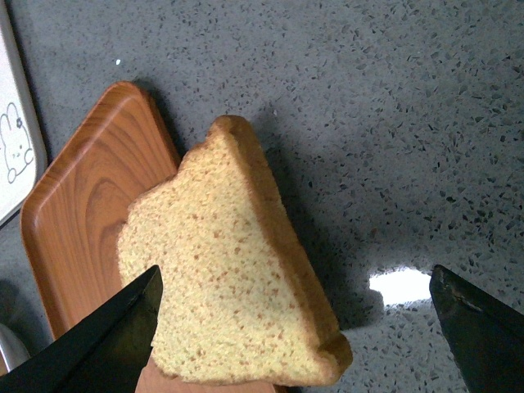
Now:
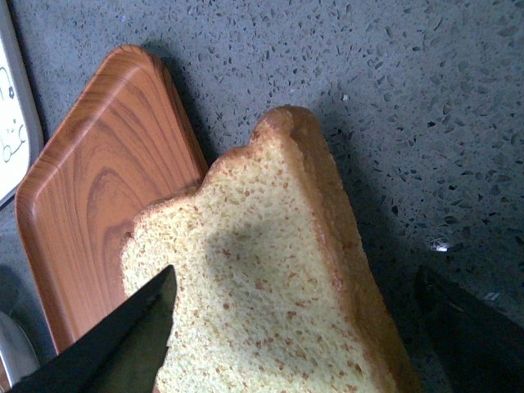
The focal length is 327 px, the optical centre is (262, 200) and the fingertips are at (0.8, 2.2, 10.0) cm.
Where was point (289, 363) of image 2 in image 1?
[238, 285]
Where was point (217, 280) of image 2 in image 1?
[189, 238]
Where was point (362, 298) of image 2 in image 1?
[279, 231]
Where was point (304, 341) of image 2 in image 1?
[246, 267]
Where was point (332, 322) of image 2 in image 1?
[260, 248]
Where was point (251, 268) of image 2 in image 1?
[211, 223]
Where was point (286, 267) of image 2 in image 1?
[231, 217]
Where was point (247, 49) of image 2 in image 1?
[209, 82]
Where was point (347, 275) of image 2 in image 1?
[267, 215]
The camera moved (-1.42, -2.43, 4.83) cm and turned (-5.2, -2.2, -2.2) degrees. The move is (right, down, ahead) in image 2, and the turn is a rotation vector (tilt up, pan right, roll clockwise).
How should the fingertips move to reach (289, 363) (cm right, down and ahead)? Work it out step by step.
Same point in image 1: (238, 285)
Lens distortion: small
With the camera's turn undone = (238, 285) rotated by (5.2, 2.2, 2.2) degrees = (248, 253)
Parallax in y = 253 - 363 = -110 px
Pixels from centre = 253 - 200 = 53 px
Depth = (focal length * move down - pixels from centre * move ahead) / parallax = (327 * (-2.43) - 53 * 4.83) / (-110) = (-794.61 - 255.99) / (-110) = -1050.6 / (-110) = 9.6 cm
Right of the camera = (x - centre x) * depth / focal length = (289 - 262) * 9.6 / 327 = 0.8 cm
Down from the camera = (y - centre y) * depth / focal length = (363 - 200) * 9.6 / 327 = 4.8 cm
From the fingertips = (right, down, depth) - fingertips = (0.8, 4.8, 9.6) - (0.8, 2.2, 10.0) = (0.0, 2.6, -0.4) cm
Would closing now pinch that exact spot? no
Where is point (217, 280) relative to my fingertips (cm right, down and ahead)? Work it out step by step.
Same point in image 1: (189, 238)
Lens distortion: small
With the camera's turn undone = (189, 238) rotated by (5.2, 2.2, 2.2) degrees = (202, 205)
Parallax in y = 205 - 280 = -75 px
Pixels from centre = 205 - 200 = 5 px
Depth = (focal length * move down - pixels from centre * move ahead) / parallax = (327 * (-2.43) - 5 * 4.83) / (-75) = (-794.61 - 24.15) / (-75) = -818.76 / (-75) = 10.9 cm
Right of the camera = (x - centre x) * depth / focal length = (217 - 262) * 10.9 / 327 = -1.5 cm
Down from the camera = (y - centre y) * depth / focal length = (280 - 200) * 10.9 / 327 = 2.7 cm
From the fingertips = (right, down, depth) - fingertips = (-1.5, 2.7, 10.9) - (0.8, 2.2, 10.0) = (-2.3, 0.5, 0.9) cm
Would closing now pinch that exact spot? maybe
